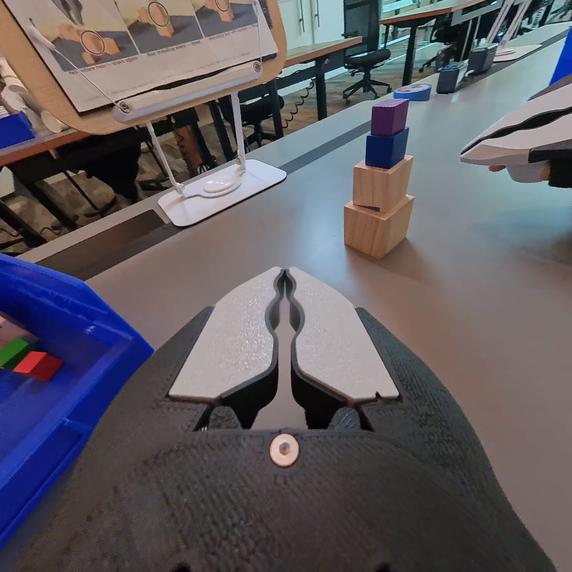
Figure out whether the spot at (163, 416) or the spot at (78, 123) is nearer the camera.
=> the spot at (163, 416)
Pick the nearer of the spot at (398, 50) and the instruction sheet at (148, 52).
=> the instruction sheet at (148, 52)
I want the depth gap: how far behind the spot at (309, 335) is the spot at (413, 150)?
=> 35.0 cm
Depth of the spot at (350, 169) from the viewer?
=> 42.5 cm
